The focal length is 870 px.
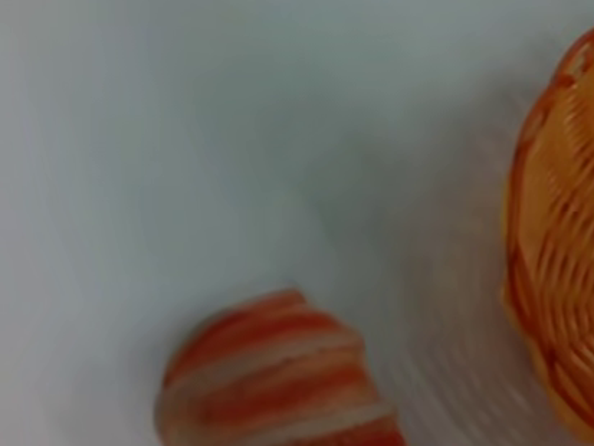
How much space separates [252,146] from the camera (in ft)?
0.962

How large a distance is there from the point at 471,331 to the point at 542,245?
1.43 inches

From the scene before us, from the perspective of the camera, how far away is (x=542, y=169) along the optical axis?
0.932 ft

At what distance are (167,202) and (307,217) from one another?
0.150 feet

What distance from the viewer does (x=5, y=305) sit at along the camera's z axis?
0.814 ft

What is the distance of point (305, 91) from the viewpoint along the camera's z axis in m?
0.309

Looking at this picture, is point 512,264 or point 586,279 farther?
point 586,279

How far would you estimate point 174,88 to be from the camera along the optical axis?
29.5cm

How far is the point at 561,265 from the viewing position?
0.943 feet

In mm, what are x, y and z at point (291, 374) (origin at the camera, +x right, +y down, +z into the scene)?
(-2, 39, 224)

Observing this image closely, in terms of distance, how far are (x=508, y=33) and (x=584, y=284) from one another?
0.367 ft

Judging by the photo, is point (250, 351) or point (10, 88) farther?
point (10, 88)

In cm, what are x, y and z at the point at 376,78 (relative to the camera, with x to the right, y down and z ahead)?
(2.9, -5.3, 32.0)

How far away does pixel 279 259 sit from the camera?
0.277m

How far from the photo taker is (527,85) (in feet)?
1.105

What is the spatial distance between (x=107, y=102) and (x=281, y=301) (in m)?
0.097

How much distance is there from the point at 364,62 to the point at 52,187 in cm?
12.4

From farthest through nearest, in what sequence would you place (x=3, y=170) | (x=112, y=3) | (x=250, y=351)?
(x=112, y=3) > (x=3, y=170) > (x=250, y=351)

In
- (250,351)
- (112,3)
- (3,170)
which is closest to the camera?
(250,351)

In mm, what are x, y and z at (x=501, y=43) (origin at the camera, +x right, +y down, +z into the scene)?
(79, -70, 343)

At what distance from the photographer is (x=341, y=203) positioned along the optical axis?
11.51 inches

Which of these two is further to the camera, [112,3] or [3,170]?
[112,3]

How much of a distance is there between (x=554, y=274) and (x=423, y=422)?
0.064 m
